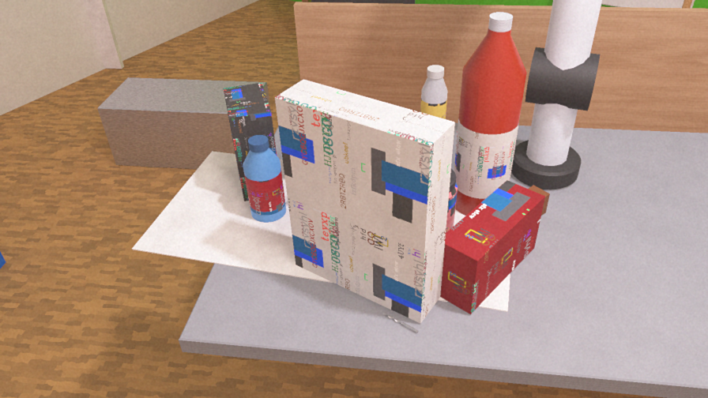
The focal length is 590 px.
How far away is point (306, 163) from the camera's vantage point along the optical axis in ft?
2.381

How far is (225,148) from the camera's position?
2359mm

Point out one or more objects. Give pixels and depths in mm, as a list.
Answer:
- bottle [488,114]: 820 mm
- box [489,244]: 738 mm

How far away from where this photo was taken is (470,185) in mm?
901

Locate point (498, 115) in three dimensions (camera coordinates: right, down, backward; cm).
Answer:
(20.2, -11.6, -82.0)

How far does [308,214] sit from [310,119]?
5.88 inches

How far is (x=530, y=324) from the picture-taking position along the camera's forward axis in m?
0.761

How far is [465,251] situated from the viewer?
72.9cm

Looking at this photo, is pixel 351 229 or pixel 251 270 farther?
pixel 251 270

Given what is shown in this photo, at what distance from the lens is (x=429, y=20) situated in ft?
4.201

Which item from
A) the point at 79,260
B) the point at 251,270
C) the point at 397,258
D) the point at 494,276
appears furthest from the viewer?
the point at 79,260

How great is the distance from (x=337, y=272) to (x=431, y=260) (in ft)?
0.496

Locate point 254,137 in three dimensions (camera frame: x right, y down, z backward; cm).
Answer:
(-15.1, -9.2, -88.6)

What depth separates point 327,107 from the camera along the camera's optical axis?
0.670m

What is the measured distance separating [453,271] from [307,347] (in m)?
0.210

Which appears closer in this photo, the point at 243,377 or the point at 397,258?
the point at 397,258

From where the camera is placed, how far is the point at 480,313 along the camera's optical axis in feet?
2.557

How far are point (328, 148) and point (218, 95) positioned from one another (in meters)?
1.795
